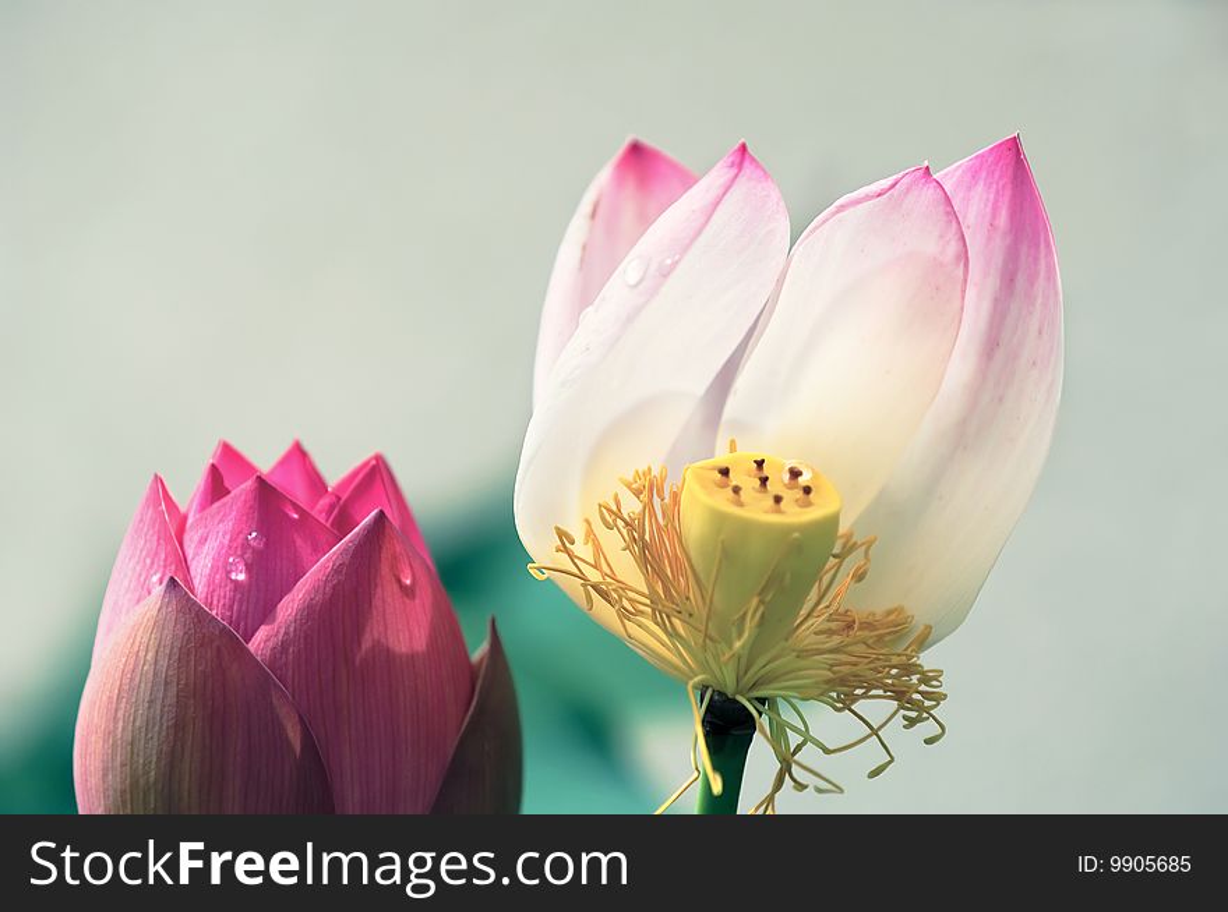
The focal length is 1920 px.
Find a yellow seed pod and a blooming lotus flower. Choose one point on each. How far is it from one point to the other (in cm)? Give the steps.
Yellow seed pod: pixel (757, 541), depth: about 33.6 cm
Blooming lotus flower: pixel (822, 427), depth: about 35.7 cm
Difference in the image plane: about 2.5 cm
Depth difference = 35.7 - 33.6 = 2.1 cm
Straight-line distance = sqrt(difference in the image plane^2 + depth difference^2) = sqrt(2.5^2 + 2.1^2) = 3.3 cm
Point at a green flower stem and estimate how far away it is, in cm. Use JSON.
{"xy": [724, 750], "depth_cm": 36.2}
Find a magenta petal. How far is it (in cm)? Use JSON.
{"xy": [976, 405], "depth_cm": 33.8}
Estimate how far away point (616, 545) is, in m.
0.364
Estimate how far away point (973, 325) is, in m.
0.336
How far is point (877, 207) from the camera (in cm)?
33.7
